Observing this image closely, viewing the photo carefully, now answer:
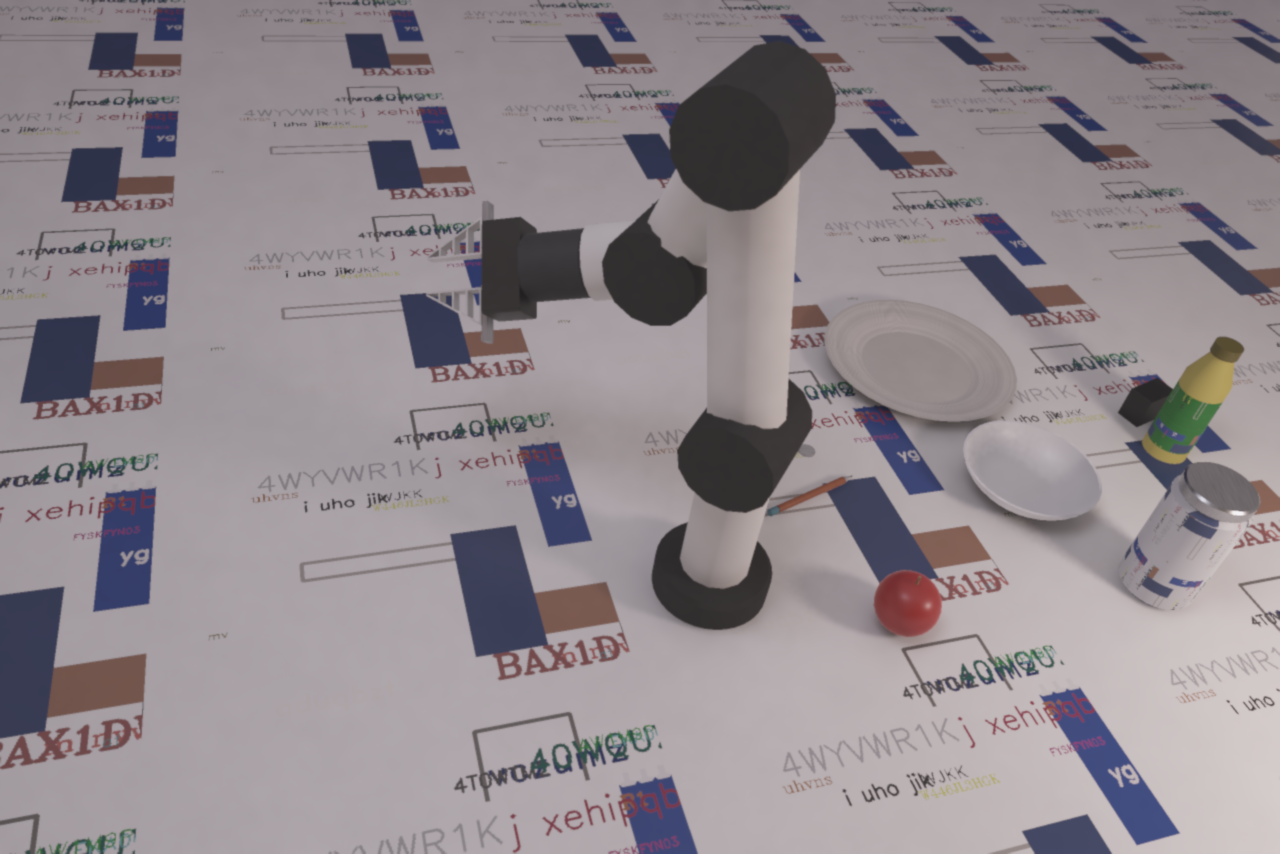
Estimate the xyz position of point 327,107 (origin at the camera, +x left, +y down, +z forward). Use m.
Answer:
(0.486, -0.496, 1.595)

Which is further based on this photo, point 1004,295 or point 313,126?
point 313,126

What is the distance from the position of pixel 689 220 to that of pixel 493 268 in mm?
205

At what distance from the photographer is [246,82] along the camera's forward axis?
1.625m

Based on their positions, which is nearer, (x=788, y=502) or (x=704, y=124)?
(x=704, y=124)

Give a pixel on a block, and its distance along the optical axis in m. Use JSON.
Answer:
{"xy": [1145, 402], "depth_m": 1.219}

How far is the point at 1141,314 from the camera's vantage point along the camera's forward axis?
56.35 inches

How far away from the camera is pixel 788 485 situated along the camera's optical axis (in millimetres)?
1092

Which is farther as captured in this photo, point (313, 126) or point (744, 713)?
point (313, 126)

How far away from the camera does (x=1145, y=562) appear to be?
1.005 meters

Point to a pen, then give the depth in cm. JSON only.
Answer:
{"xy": [807, 495], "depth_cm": 107.3}

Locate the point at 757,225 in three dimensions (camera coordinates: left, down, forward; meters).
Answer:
(-0.080, -0.137, 0.699)

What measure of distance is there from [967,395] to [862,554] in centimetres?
31.5

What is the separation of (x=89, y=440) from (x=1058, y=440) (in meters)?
1.026

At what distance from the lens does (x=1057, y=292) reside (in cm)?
144.8

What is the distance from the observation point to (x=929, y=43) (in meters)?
2.113

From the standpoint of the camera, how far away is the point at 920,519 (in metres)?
1.078

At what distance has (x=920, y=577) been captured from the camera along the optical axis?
927 millimetres

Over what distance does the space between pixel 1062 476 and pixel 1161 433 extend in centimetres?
14.6
